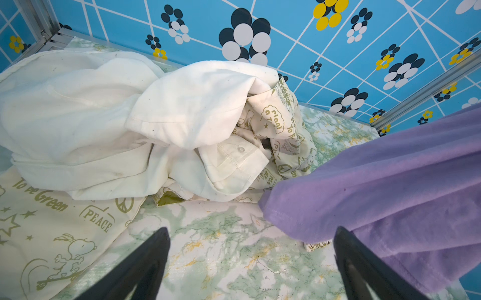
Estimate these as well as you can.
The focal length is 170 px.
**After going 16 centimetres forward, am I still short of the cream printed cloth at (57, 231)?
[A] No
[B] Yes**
A

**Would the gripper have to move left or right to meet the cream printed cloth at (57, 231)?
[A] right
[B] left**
B

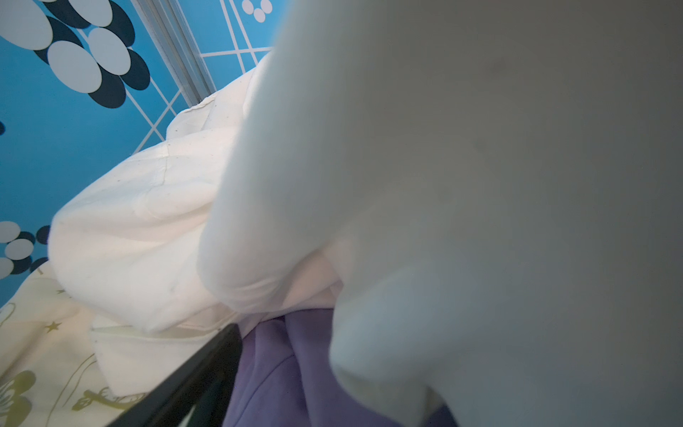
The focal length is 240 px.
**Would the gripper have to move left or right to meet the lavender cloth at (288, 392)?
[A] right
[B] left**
B

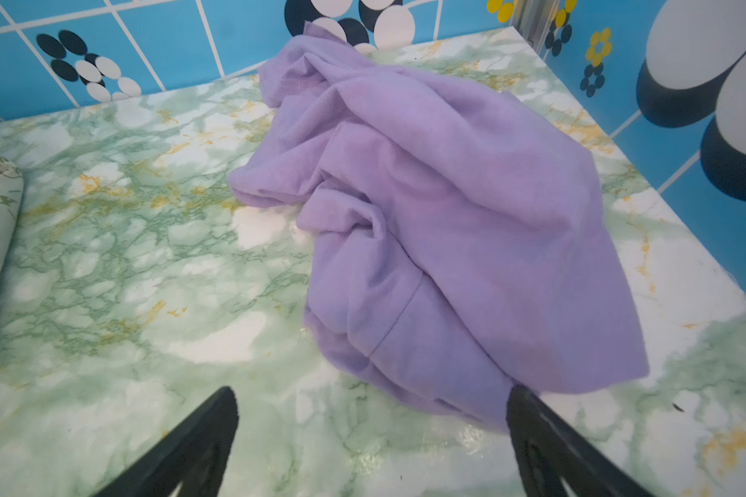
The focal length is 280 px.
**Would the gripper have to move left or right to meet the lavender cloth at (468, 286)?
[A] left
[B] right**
B

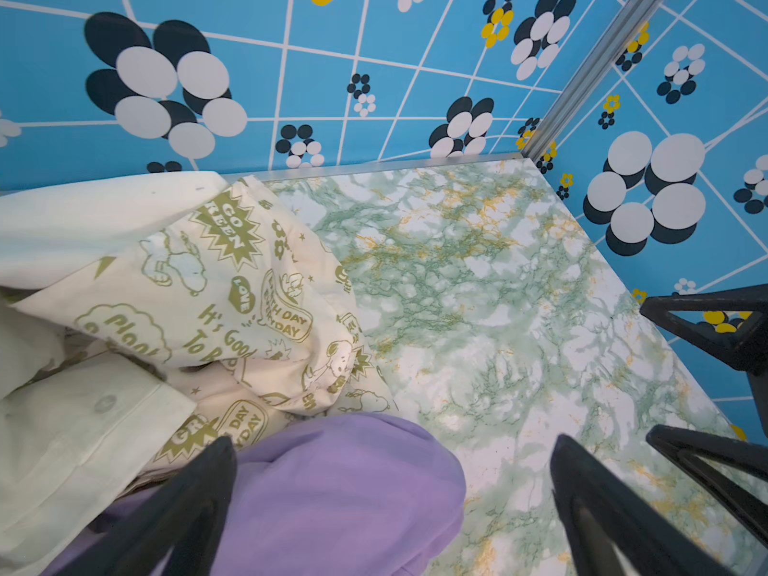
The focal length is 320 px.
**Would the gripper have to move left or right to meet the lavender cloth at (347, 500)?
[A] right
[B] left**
B

